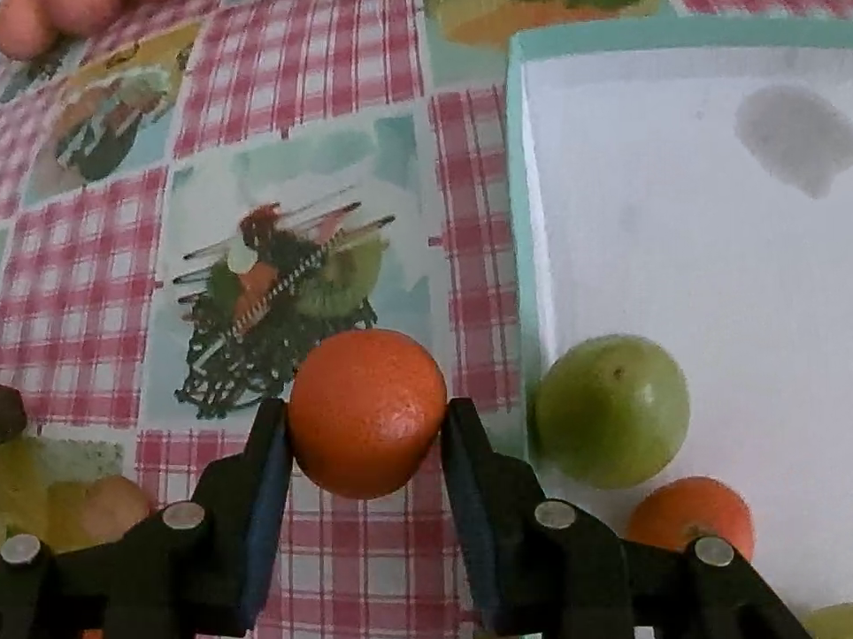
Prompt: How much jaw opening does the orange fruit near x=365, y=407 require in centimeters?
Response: approximately 3.1 centimeters

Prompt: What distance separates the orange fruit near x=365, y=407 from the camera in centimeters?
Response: approximately 10.3 centimeters

